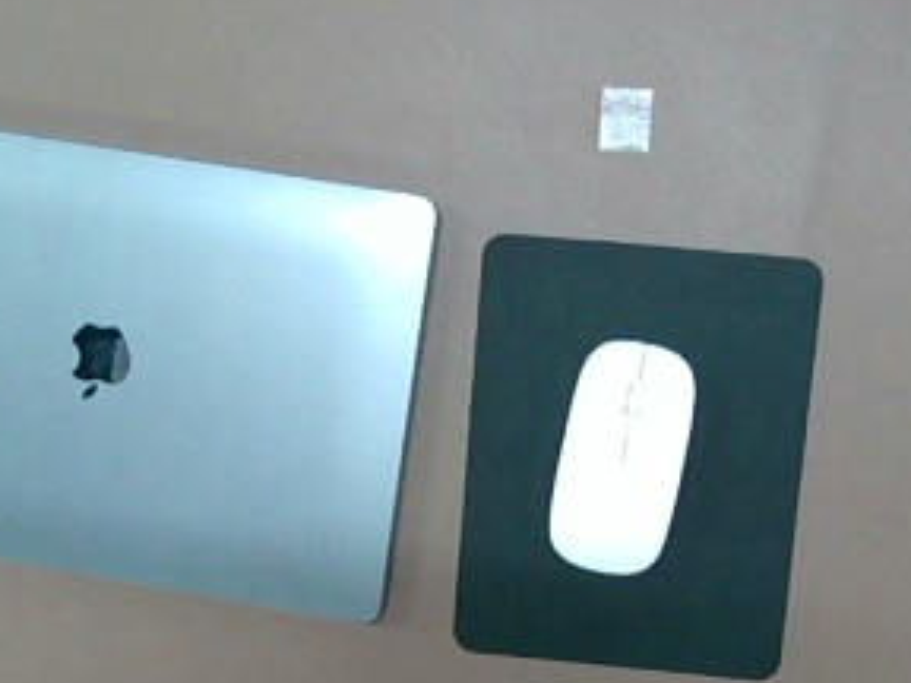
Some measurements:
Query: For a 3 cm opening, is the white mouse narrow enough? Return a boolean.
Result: False
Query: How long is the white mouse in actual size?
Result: Roughly 11.1 cm at its longest.
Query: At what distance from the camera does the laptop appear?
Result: Looks like 59.7 cm.
